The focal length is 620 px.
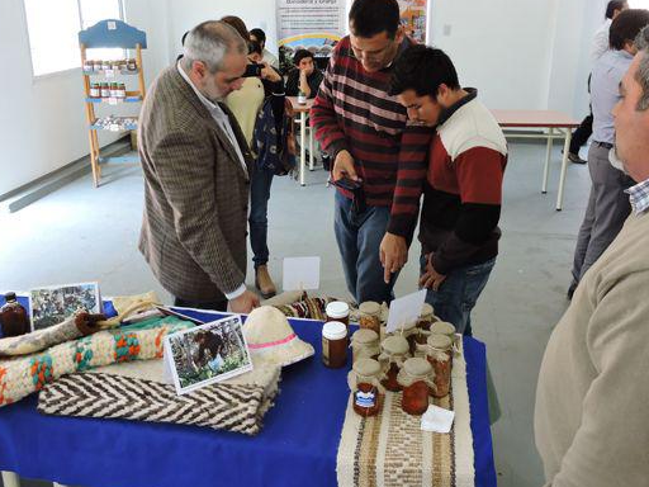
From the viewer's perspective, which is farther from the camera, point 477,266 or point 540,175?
point 540,175

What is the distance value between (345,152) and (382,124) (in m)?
0.16

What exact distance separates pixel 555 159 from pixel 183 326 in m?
5.90

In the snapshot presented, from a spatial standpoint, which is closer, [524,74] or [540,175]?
[540,175]

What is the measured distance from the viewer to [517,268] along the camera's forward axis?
381 cm

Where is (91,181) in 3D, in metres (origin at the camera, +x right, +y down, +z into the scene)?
(-2.15, -0.57, 5.74)

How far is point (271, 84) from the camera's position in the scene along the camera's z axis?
394 centimetres

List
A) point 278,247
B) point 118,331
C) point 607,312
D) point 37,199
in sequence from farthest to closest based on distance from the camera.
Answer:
1. point 37,199
2. point 278,247
3. point 118,331
4. point 607,312

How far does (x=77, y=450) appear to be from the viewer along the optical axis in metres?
1.40

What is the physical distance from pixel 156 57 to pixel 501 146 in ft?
21.9

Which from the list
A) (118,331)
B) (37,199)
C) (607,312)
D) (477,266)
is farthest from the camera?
(37,199)

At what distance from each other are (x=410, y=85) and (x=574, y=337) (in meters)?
0.99

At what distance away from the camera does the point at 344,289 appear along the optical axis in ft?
11.4

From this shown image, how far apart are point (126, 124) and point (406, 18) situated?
3515 mm

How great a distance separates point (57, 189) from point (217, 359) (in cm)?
458

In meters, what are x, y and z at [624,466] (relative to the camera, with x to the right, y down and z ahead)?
(0.40, 0.30, 0.82)

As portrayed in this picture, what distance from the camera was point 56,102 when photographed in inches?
219

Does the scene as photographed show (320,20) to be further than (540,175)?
Yes

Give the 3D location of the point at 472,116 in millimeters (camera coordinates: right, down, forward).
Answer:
(408, -351, 1696)

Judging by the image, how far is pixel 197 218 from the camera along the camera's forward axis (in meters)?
1.72

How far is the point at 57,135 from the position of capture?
18.5 feet

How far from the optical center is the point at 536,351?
2861 millimetres

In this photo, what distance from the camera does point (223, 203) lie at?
1.83 metres
